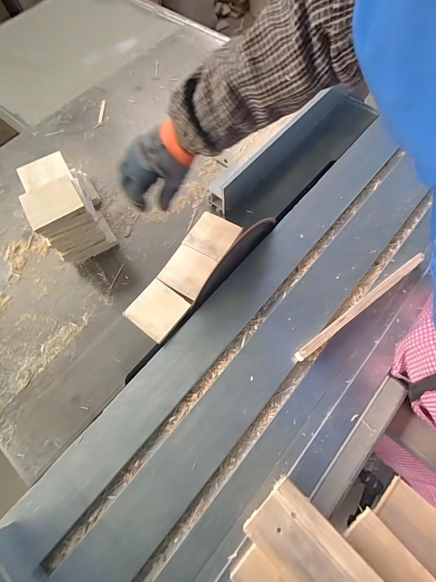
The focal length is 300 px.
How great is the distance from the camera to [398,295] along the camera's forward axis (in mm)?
541

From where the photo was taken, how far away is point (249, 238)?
1.916 feet

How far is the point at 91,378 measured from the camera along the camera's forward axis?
0.504 meters

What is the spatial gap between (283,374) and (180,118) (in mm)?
407

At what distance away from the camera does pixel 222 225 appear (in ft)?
1.981

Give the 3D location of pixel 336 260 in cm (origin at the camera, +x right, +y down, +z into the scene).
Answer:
(22.7, -5.7, 56.4)

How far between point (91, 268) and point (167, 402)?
301 mm

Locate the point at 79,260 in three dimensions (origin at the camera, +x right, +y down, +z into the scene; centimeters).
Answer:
(-27.3, -6.1, 58.3)

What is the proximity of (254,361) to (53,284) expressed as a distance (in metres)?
0.412

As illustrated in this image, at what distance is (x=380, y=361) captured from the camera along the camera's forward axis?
49.8cm

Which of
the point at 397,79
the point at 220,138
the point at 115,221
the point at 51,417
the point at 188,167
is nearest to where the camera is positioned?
the point at 397,79

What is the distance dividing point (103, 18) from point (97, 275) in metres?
0.958

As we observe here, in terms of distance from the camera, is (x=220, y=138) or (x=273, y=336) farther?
(x=273, y=336)

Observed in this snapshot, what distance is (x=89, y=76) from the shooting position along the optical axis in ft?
2.725

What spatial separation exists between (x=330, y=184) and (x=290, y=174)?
0.098m

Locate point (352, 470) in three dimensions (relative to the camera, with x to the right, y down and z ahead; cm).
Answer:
(19.8, 26.4, 43.6)

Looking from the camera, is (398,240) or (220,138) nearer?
(220,138)

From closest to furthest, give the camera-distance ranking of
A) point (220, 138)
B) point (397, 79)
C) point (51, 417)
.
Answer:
point (397, 79) < point (220, 138) < point (51, 417)

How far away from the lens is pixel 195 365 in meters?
0.511

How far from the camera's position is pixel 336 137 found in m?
0.682

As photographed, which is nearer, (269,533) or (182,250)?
(269,533)

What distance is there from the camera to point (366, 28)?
0.751 feet

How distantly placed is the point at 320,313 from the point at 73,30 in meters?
1.210
